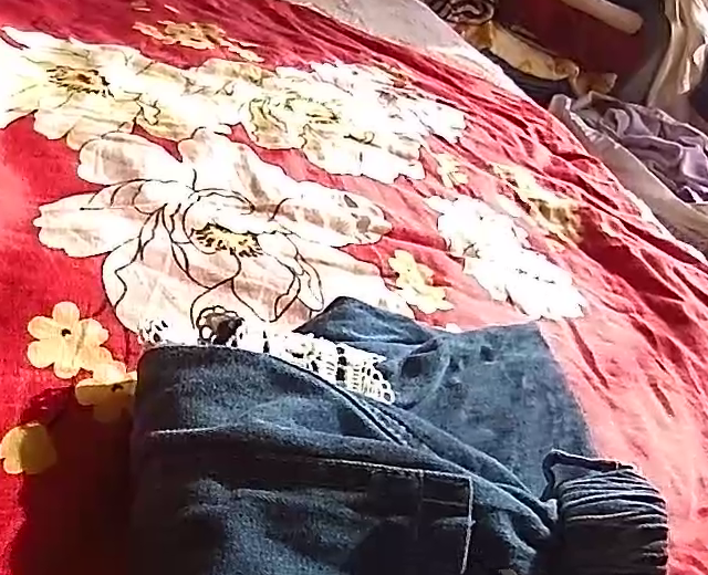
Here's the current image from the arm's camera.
Quick one: depth of point (205,520)? (in m) No need to be exact.
0.14 m
how far point (656,197) from point (549,100)
(in m) No need to be exact.
0.48 m
How far is point (235,167) from me, looking through this camera? (in m) No need to be exact.
0.34 m
Is point (656,197) located more distant from the camera compared to point (276,498)?
Yes
